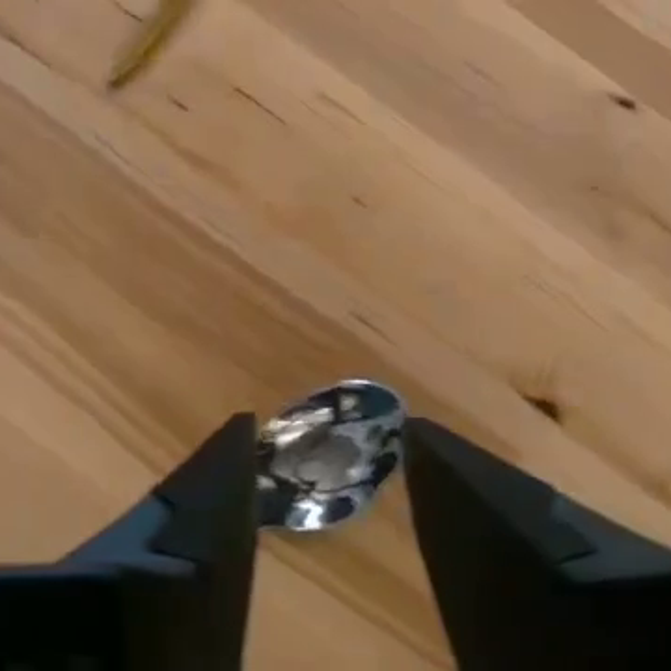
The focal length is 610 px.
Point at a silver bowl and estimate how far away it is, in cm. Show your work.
Position in the image: (330, 465)
Opposite edges: (331, 386), (331, 526)
Size in the image = 526 − 386 = 140 px
Physical size ≈ 3.9 cm
Distance from the camera = focal length × physical size / size in the image = 610 × 3.9 / 140 = 17.0 cm
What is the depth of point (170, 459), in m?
0.174
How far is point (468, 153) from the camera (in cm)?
17.3
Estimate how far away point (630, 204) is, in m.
0.173
